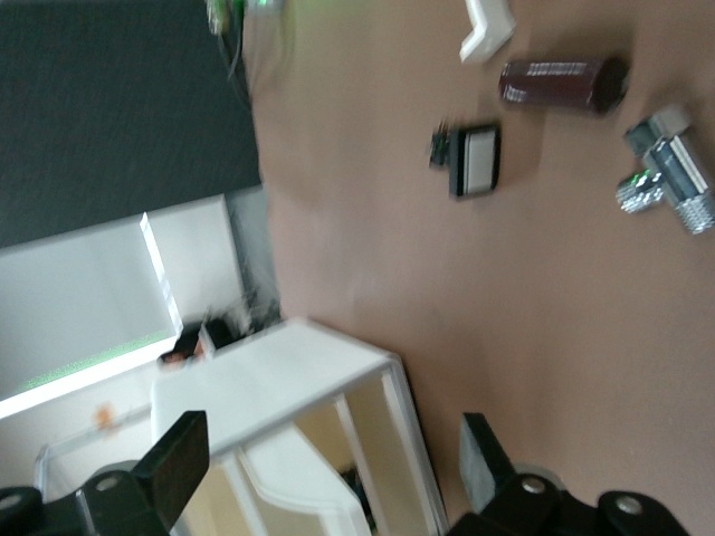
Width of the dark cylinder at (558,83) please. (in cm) Approximately 2.4 cm.
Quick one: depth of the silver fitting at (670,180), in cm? Approximately 20.2 cm.
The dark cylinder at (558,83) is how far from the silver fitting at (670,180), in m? Approximately 0.074 m.
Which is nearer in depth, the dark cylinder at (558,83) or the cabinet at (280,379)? The dark cylinder.
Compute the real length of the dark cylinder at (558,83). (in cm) Approximately 6.4 cm.
